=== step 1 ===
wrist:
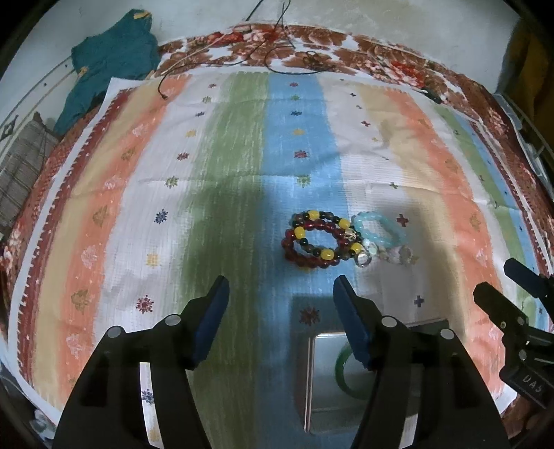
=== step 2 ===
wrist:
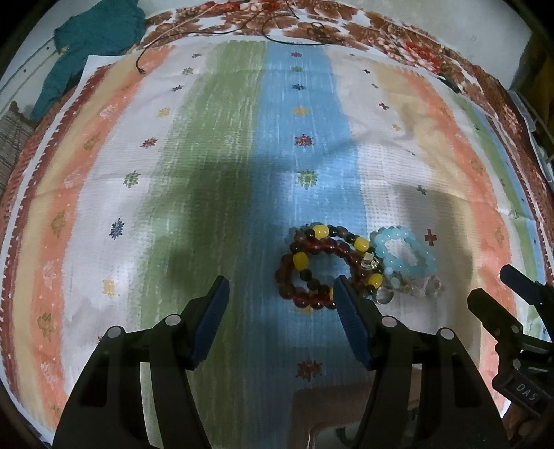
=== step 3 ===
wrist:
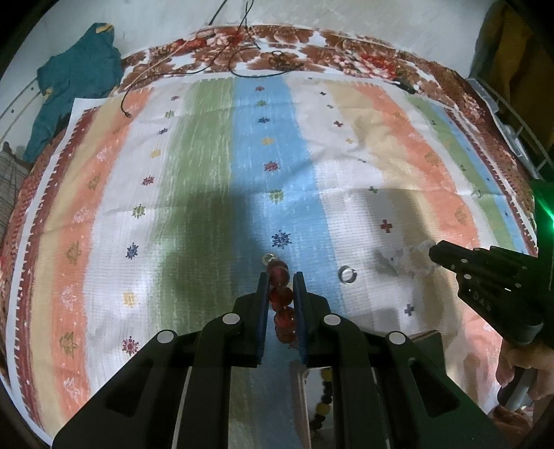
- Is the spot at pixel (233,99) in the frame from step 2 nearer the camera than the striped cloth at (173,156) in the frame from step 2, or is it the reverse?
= striped cloth at (173,156) in the frame from step 2
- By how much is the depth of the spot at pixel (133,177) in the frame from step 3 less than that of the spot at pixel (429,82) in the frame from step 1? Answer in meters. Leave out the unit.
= 0.243
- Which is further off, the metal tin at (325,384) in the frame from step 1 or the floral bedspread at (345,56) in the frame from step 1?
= floral bedspread
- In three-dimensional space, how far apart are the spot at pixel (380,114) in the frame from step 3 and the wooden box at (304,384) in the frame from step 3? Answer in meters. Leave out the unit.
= 0.520
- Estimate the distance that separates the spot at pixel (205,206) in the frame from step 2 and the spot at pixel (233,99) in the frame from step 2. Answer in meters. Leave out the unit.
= 0.168
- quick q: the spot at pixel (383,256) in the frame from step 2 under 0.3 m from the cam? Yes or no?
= yes
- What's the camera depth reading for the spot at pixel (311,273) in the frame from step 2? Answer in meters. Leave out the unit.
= 0.177
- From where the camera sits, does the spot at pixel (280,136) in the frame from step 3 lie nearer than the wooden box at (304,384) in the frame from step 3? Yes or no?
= no
